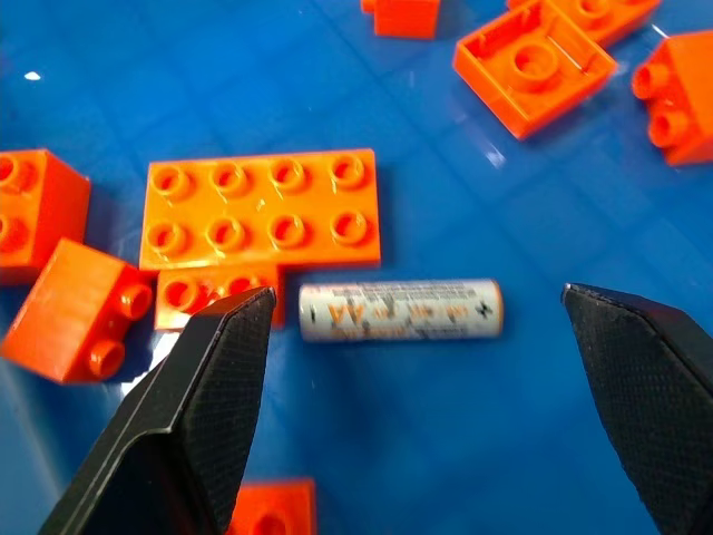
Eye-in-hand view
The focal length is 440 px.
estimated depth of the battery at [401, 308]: 107 millimeters
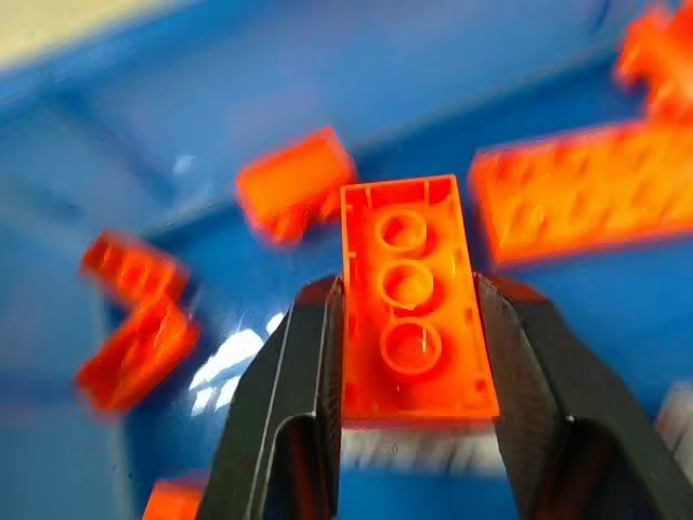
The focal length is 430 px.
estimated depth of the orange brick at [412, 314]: 100 millimeters
